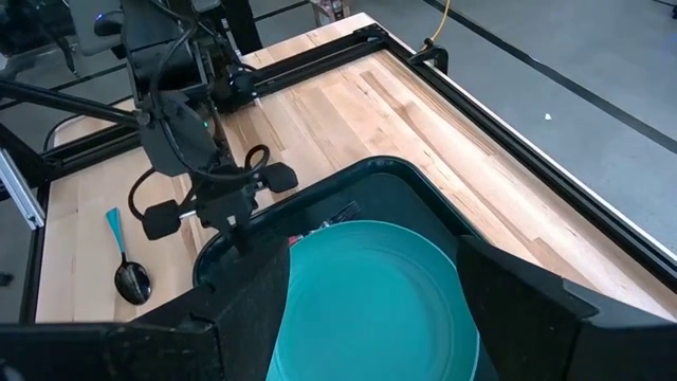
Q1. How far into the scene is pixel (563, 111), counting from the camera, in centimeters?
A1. About 178.5 centimeters

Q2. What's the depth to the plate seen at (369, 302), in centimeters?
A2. About 41.6 centimeters

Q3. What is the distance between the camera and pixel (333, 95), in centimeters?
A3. About 69.1 centimeters

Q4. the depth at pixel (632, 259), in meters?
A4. About 0.421 meters

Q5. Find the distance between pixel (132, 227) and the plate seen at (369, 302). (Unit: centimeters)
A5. About 40.3 centimeters

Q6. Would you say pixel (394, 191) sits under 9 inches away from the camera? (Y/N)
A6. N

